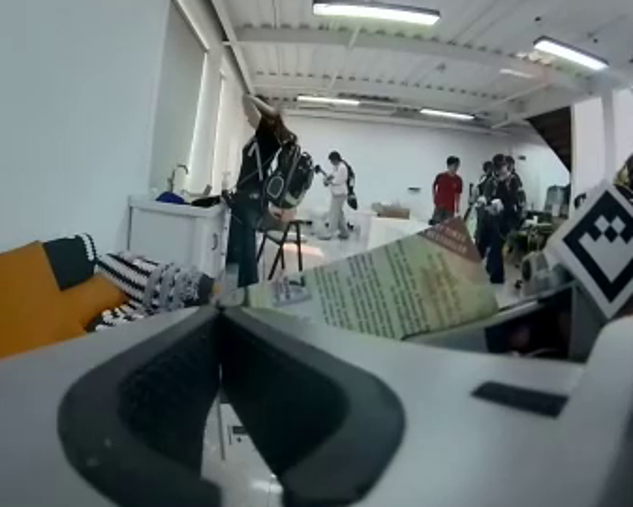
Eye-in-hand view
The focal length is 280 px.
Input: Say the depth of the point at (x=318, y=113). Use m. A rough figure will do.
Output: 5.1 m.
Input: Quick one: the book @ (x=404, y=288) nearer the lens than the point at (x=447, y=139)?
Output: Yes.
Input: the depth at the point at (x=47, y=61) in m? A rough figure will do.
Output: 0.5 m.
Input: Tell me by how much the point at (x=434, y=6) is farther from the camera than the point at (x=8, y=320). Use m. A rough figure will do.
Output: 1.8 m.
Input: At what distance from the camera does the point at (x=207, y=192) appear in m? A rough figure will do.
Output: 2.3 m.
